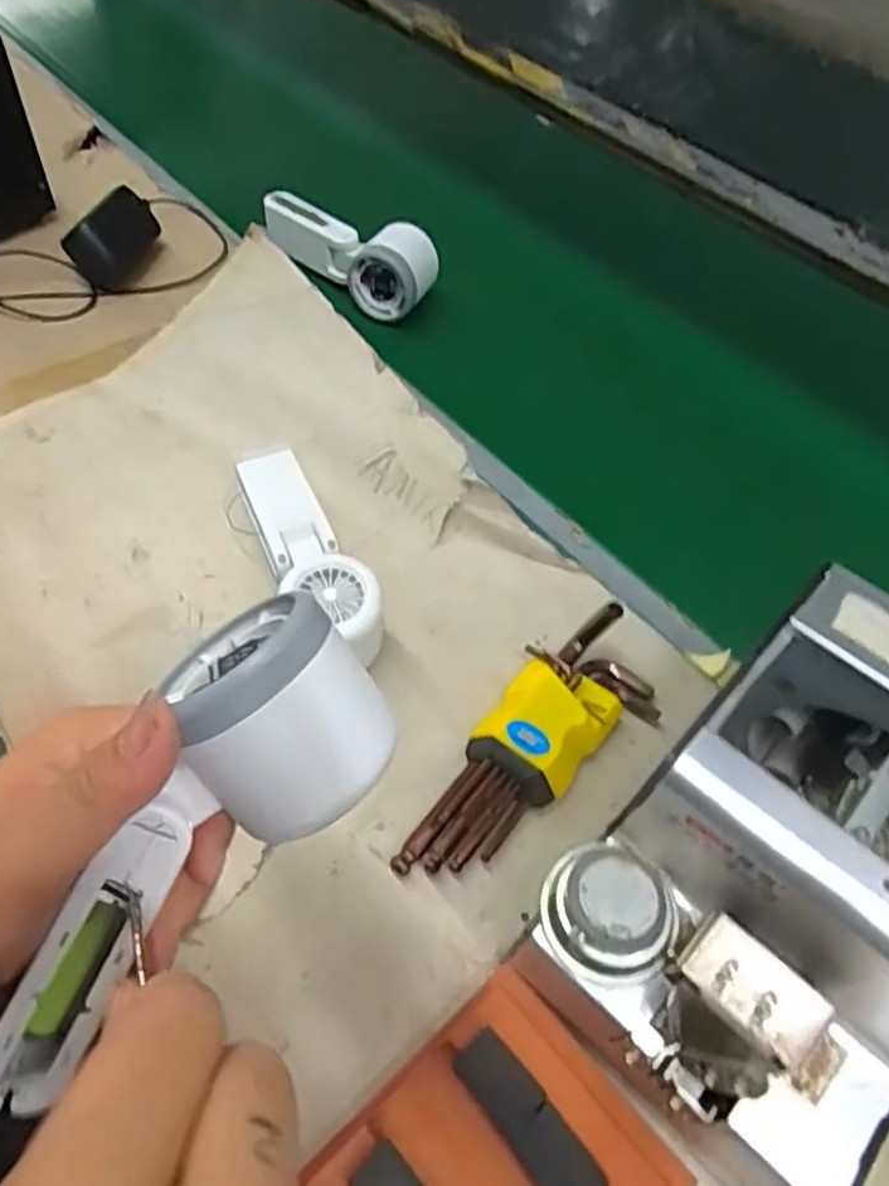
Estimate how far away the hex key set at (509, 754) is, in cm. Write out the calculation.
Endpoints: (391, 867), (629, 670)
Actual size ≈ 16.1 cm
Apparent size = sqrt((629 - 391)^2 + (867 - 670)^2) = 309 px
Focal length ≈ 780 px
Distance from the camera = focal length * actual size / apparent size = 780 * 16.1 / 309 = 40.6 cm
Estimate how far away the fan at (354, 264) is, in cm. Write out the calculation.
Endpoints: (270, 192), (418, 304)
Actual size ≈ 15.2 cm
Apparent size = sqrt((418 - 270)^2 + (304 - 192)^2) = 186 px
Distance from the camera = focal length * actual size / apparent size = 780 * 15.2 / 186 = 63.7 cm
